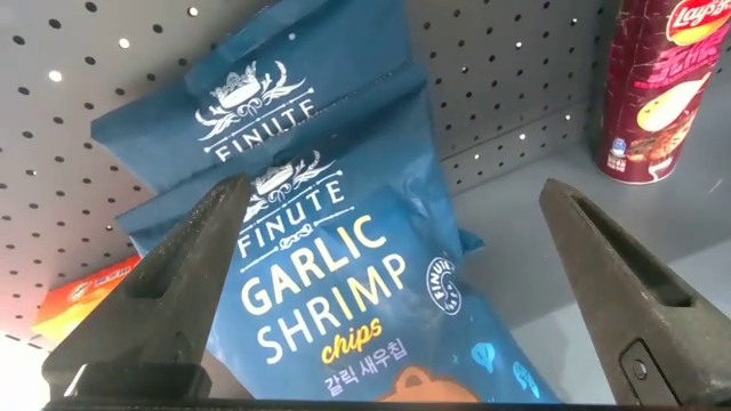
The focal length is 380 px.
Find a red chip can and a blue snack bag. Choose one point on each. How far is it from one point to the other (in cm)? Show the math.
Red chip can: at (671, 32), depth: about 24.5 cm
Blue snack bag: at (315, 46), depth: about 21.3 cm
Gap in the image plane: about 23.0 cm
Depth gap = 24.5 - 21.3 = 3.2 cm
Straight-line distance = sqrt(gap in the image plane^2 + depth gap^2) = sqrt(23.0^2 + 3.2^2) = 23.2 cm
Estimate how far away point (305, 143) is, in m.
0.225
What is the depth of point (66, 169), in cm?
27.5
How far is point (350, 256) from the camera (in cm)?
19.5
